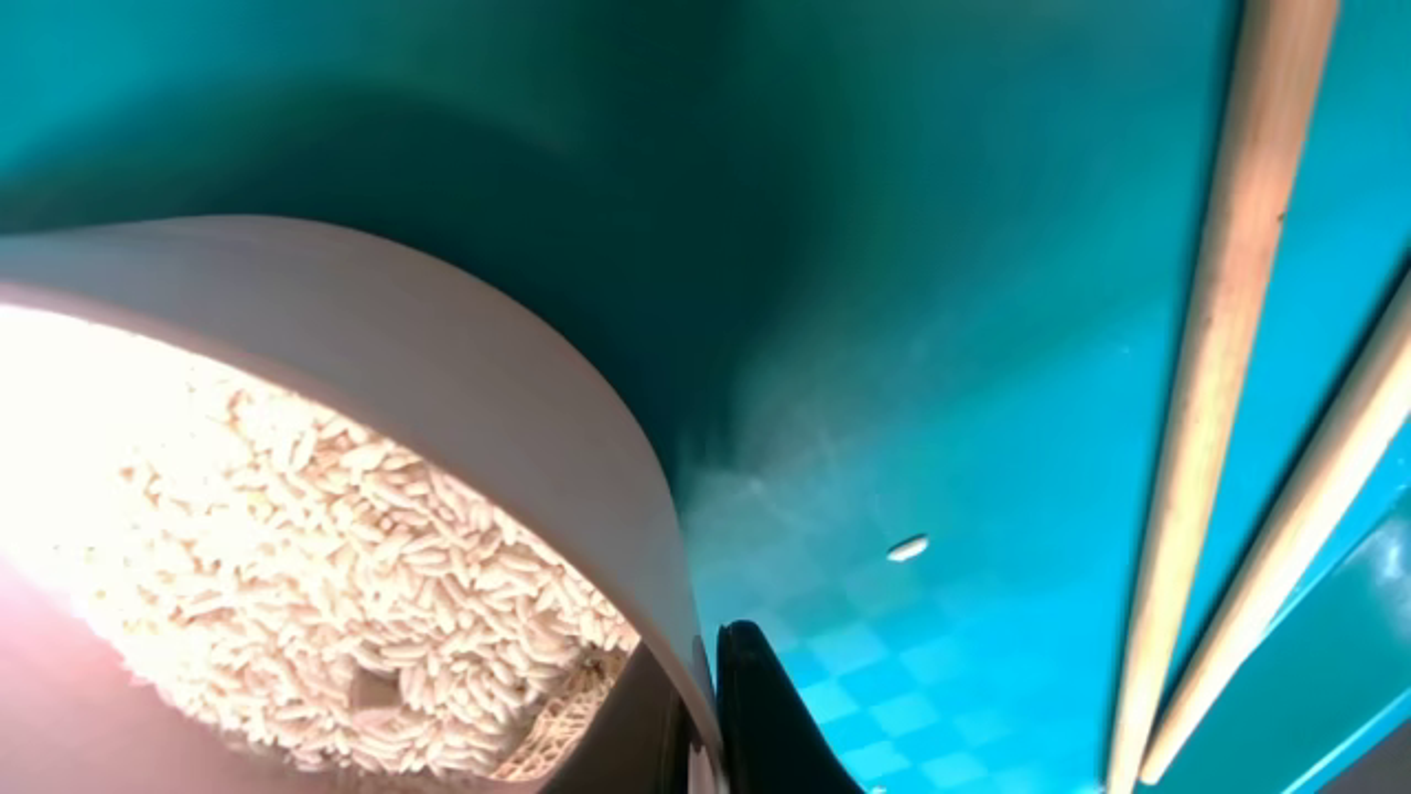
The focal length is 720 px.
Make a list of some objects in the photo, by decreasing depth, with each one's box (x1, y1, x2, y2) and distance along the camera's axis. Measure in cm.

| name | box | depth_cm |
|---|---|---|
| wooden stick | [1142, 278, 1411, 783] | 9.6 |
| wooden stick | [1107, 0, 1336, 794] | 7.4 |
| white bowl | [0, 216, 721, 765] | 7.3 |

